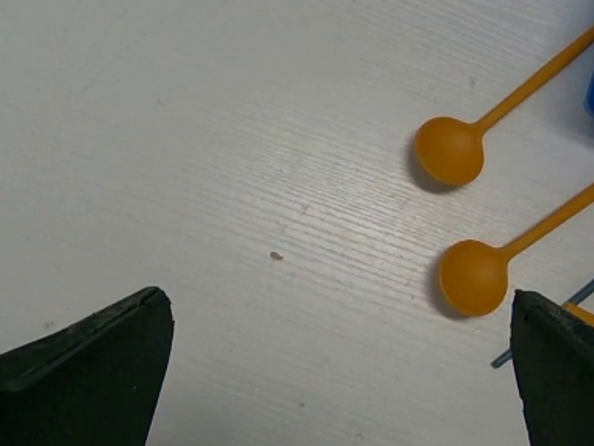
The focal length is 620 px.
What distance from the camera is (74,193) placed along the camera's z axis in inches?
13.31

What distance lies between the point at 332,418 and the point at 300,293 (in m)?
0.068

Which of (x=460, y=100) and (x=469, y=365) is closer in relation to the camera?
(x=469, y=365)

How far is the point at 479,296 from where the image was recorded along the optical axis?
12.42 inches

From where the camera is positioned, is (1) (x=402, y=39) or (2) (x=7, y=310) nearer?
(2) (x=7, y=310)

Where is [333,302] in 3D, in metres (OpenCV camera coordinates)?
(0.020, 0.043, 0.331)

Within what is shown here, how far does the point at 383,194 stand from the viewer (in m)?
0.341

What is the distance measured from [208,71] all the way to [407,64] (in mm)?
113

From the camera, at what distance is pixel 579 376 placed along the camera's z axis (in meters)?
0.097

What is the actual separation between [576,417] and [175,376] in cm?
25.5

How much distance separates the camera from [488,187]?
0.343 metres

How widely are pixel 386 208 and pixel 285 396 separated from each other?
115mm

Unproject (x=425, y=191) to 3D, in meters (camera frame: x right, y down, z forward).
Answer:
(0.073, -0.018, 0.342)

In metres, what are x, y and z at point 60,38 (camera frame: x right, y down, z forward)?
(-0.129, -0.101, 0.352)

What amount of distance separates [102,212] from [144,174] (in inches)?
1.16

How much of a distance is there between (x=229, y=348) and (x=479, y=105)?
196 millimetres

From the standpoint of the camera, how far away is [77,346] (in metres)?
0.108

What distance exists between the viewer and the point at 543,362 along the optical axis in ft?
0.382

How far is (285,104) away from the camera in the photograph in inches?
13.71

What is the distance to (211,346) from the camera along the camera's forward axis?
1.071ft
